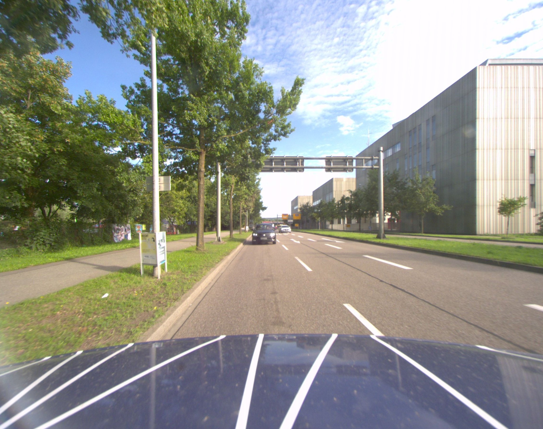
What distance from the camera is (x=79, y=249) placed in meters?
13.9

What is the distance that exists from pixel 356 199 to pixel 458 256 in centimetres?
4398

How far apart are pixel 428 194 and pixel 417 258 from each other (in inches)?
967

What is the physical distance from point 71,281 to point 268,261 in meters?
6.60

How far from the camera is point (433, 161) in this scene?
39805 millimetres

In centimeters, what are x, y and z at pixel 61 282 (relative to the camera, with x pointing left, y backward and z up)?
(568, -548, -185)

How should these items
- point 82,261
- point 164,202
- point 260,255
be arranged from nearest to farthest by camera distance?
point 82,261, point 260,255, point 164,202

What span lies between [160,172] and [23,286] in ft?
21.3

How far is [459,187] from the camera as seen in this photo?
34486 millimetres

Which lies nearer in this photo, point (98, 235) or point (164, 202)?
point (98, 235)

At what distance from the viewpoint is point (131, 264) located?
8.10m

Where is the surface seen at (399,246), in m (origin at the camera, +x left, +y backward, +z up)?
(-7.13, -12.53, -1.86)

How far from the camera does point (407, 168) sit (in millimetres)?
46960

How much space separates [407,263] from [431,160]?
40565mm

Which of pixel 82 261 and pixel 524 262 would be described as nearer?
pixel 524 262

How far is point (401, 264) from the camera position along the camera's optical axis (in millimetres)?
8552

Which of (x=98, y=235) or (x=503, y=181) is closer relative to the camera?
(x=98, y=235)

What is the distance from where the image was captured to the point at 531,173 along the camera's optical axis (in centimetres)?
3245

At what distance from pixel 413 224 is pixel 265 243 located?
127 ft

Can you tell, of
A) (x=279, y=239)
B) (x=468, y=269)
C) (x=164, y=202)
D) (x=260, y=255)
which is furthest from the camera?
(x=164, y=202)

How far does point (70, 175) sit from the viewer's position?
408 inches

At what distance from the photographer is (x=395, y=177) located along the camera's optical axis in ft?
139

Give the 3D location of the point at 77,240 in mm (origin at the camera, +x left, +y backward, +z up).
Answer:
(13533, -14325, -1802)
